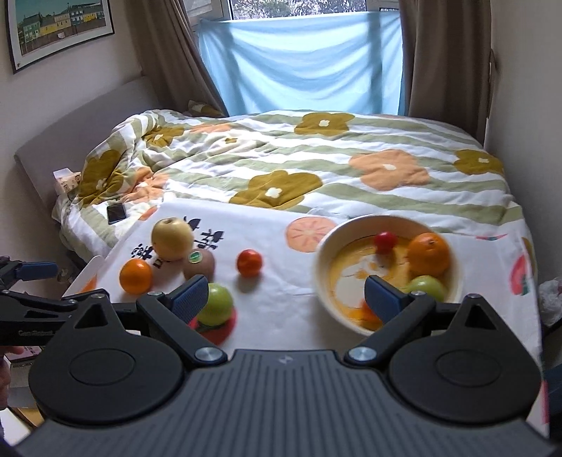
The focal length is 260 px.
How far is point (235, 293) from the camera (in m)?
0.35
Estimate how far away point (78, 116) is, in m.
1.02
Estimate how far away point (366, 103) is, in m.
1.47
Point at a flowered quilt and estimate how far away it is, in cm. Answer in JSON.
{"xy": [340, 164], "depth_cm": 90.6}
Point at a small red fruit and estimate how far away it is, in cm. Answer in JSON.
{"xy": [385, 242], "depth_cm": 34.7}
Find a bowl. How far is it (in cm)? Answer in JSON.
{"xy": [355, 229], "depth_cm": 37.9}
